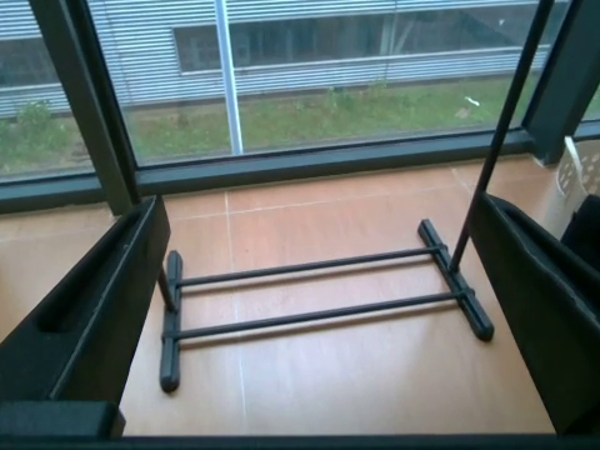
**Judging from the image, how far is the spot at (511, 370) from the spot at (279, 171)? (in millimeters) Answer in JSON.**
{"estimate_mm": 857}

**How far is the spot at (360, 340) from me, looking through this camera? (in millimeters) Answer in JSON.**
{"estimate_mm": 956}

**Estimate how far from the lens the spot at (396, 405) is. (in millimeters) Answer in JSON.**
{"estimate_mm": 823}

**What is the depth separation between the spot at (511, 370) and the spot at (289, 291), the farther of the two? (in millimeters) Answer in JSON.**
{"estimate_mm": 156}

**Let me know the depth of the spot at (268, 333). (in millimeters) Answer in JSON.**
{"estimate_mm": 966}

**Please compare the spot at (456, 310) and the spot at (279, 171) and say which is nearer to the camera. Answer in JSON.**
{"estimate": "spot at (456, 310)"}

